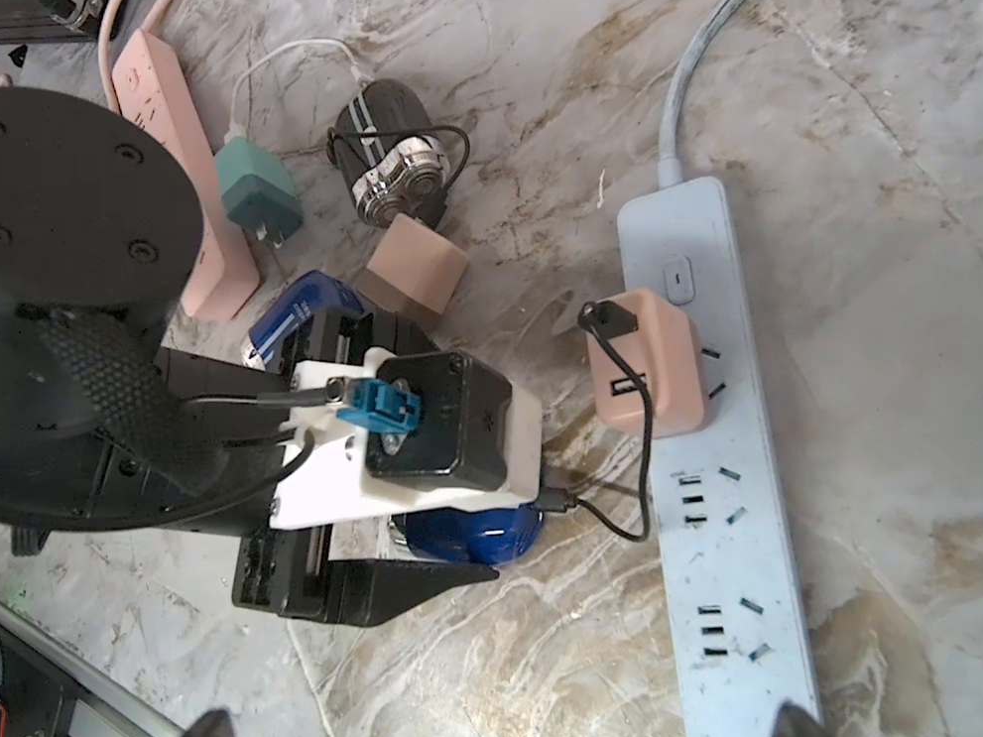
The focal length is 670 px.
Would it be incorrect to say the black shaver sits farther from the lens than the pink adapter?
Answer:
No.
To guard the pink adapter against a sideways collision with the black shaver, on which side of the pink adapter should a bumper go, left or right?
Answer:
Left.
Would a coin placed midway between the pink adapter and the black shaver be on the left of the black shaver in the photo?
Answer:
No.
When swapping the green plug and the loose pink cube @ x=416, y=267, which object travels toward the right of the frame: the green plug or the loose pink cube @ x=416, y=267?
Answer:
The green plug.
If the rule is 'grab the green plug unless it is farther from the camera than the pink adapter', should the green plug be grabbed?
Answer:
No.
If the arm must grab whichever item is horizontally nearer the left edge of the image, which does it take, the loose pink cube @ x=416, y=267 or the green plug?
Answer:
The green plug.
